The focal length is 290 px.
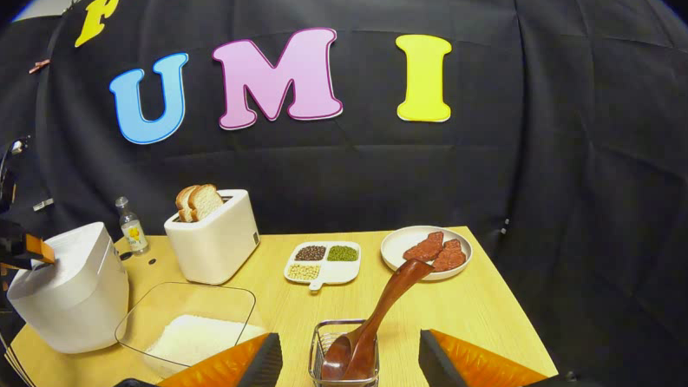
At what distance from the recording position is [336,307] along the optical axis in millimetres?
435

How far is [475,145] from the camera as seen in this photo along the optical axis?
2.471 ft

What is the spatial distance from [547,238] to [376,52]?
0.784 m

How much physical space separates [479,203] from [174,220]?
851mm

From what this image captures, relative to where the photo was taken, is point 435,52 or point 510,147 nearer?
point 435,52

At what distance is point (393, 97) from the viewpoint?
709 millimetres

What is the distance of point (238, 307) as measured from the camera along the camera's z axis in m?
0.377

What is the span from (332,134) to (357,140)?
2.80 inches

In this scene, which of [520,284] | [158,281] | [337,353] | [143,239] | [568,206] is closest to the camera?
[337,353]

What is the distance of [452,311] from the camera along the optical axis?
0.385 meters

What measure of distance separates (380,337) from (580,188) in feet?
2.199

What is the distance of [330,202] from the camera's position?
80.3 cm

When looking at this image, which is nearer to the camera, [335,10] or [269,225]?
[335,10]

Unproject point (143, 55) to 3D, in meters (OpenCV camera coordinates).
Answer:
(-0.655, -0.534, 0.615)

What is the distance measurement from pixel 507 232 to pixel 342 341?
31.49 inches

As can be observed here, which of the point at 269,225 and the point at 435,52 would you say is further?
the point at 269,225

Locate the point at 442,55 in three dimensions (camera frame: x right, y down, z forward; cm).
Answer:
(27.9, -45.7, 66.6)

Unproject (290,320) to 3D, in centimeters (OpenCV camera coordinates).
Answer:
(-9.0, 23.7, 40.7)

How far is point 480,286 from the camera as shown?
1.424 ft

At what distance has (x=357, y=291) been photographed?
47.6 centimetres

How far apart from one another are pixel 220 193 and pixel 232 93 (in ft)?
1.070

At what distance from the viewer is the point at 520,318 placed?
0.335 meters

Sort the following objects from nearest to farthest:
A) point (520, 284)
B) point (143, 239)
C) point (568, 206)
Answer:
point (568, 206) < point (143, 239) < point (520, 284)
